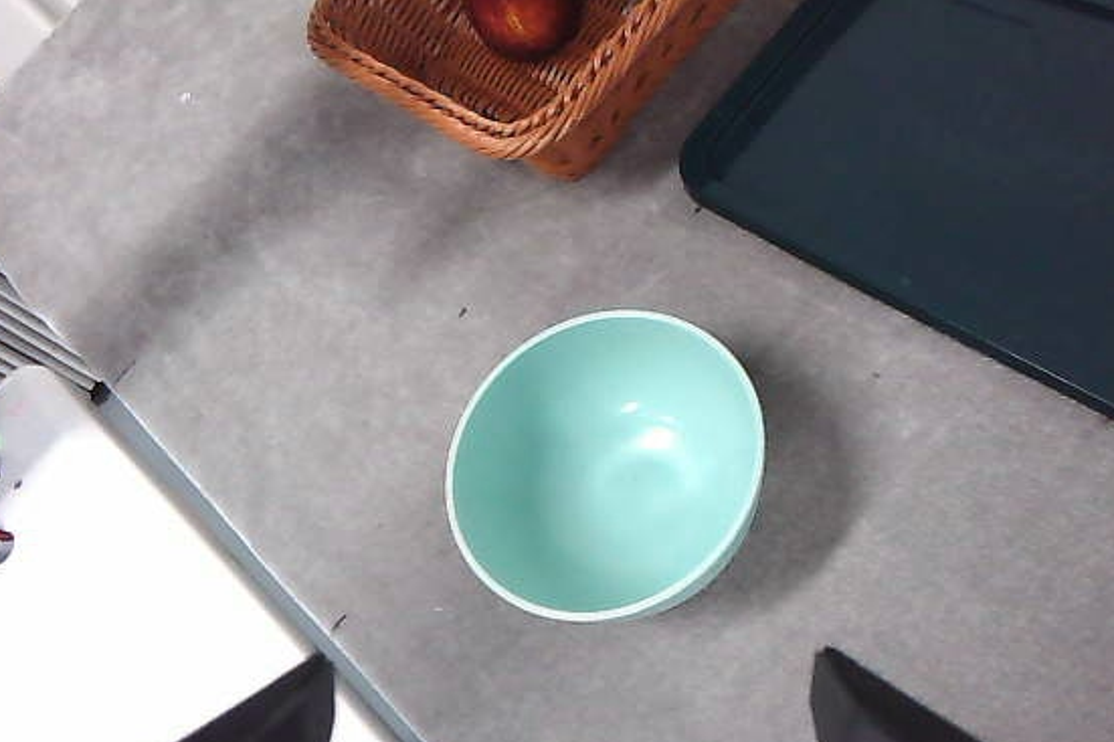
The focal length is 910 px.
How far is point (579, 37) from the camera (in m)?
0.473
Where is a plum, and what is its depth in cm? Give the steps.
Pixel: (524, 11)
Opposite edges: (472, 21), (579, 21)
Apparent span = 579 - 472 = 107 px
Physical span ~ 5.4 cm
Depth = focal length * physical span / apparent span = 910 * 5.4 / 107 = 45.9 cm
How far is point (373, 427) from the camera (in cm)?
43.8
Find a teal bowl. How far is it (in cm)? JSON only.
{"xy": [609, 468], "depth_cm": 37.5}
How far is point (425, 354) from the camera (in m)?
0.444
